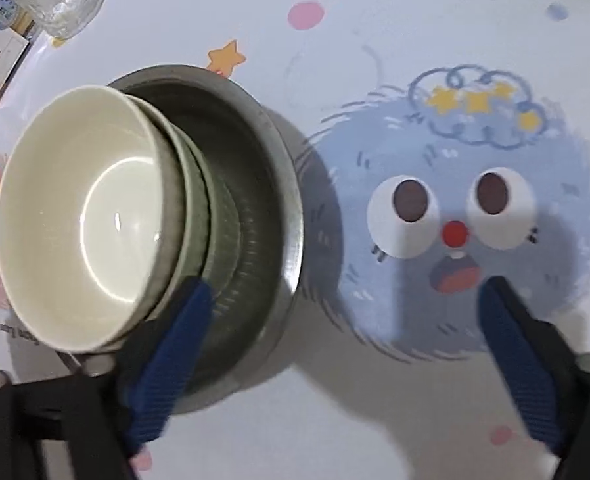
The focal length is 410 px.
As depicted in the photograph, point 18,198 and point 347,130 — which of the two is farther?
point 347,130

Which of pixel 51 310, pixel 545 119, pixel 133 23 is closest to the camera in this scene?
pixel 51 310

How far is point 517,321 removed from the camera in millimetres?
85

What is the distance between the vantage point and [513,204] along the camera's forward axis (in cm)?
19.6

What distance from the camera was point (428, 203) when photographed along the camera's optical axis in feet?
0.689

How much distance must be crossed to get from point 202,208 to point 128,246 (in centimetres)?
6.2

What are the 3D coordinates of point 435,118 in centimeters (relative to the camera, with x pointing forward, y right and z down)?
(21.2, 8.0, -6.8)

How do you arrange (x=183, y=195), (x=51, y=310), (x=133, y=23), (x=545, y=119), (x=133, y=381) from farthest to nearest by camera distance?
1. (x=133, y=23)
2. (x=545, y=119)
3. (x=51, y=310)
4. (x=183, y=195)
5. (x=133, y=381)

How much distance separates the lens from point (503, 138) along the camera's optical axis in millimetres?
200

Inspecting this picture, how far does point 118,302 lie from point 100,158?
0.248 feet

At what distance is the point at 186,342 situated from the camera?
0.315 feet

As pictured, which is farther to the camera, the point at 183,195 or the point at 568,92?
the point at 568,92

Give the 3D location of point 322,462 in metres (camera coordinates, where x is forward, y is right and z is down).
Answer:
(0.213, 0.012, 0.133)

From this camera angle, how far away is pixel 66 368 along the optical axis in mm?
273

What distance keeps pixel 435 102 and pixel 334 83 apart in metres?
0.063

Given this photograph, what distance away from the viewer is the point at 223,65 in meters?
0.255

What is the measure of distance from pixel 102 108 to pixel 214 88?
0.187 ft

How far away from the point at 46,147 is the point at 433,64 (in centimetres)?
22.3

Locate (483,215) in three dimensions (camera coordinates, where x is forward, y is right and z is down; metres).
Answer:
(0.200, 0.101, -0.011)

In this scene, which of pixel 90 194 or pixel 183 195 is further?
pixel 90 194

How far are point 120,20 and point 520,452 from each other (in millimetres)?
434

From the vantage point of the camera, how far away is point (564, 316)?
0.600 feet

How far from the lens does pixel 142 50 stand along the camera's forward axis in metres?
0.279
